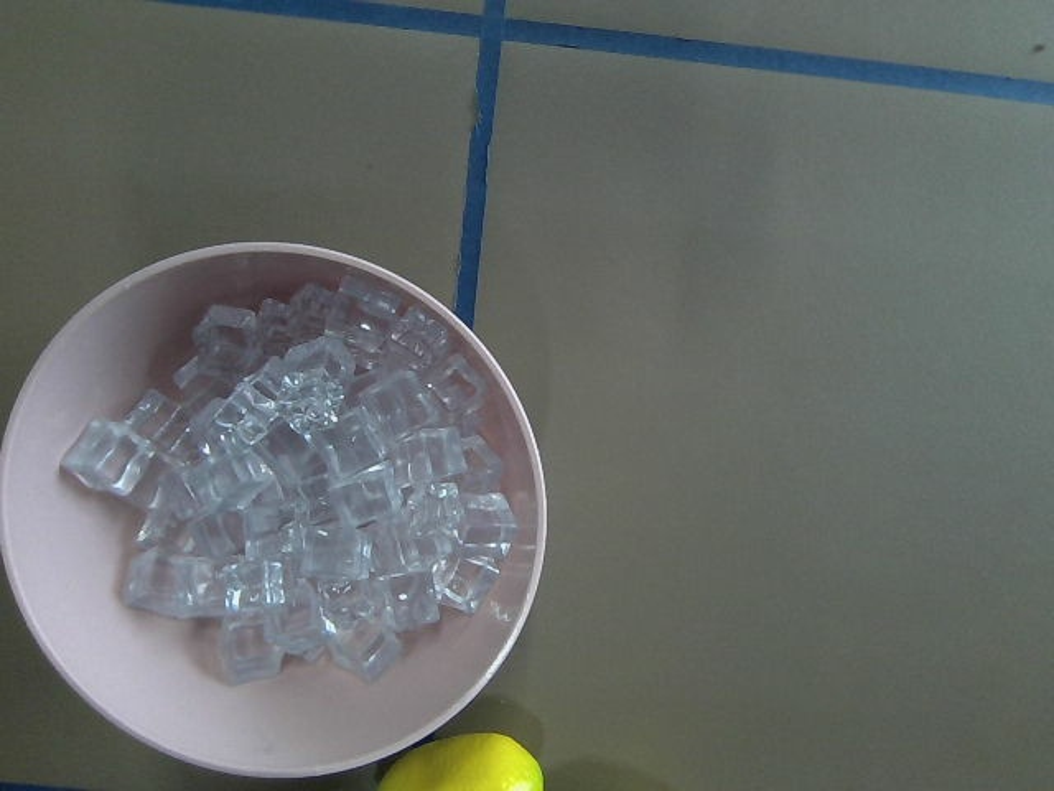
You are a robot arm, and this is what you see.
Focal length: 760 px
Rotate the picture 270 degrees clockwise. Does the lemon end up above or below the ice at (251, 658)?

above

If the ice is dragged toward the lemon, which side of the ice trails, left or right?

left

